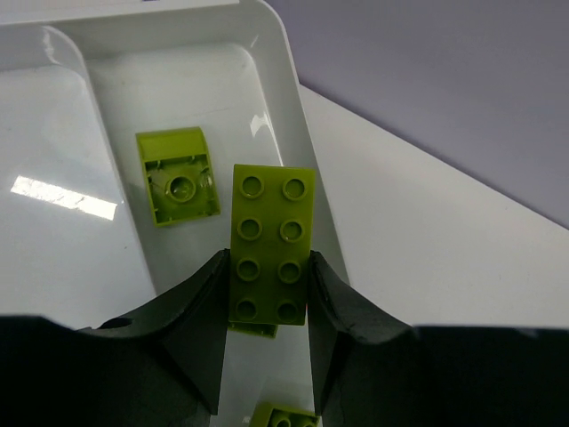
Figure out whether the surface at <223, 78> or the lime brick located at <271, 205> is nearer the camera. I'd say the lime brick located at <271, 205>.
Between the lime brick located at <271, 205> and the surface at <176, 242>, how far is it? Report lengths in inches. I'd say 2.9 in.
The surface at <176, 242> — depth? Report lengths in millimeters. 184 mm from the camera.
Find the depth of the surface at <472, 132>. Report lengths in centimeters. Its depth is about 23.4 cm.
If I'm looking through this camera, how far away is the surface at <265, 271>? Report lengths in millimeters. Roughly 137 mm from the viewpoint.
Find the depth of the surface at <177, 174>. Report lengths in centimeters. Its depth is about 17.1 cm.
